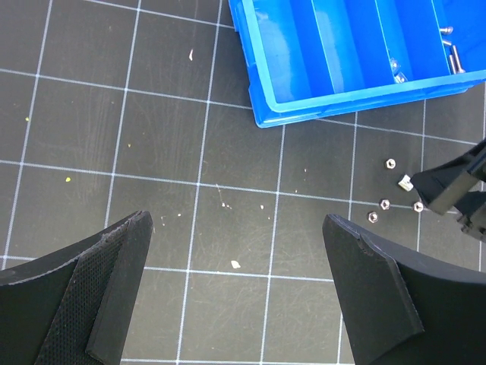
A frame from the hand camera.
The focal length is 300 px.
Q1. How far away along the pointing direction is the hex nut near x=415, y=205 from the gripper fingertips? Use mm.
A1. 164 millimetres ahead.

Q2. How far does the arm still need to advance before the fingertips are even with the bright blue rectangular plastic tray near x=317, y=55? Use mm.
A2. 277 millimetres along the approach axis.

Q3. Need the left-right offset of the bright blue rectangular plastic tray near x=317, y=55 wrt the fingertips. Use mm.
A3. My estimate is 98 millimetres right.

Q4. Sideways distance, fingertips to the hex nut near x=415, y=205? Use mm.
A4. It's 251 millimetres right.

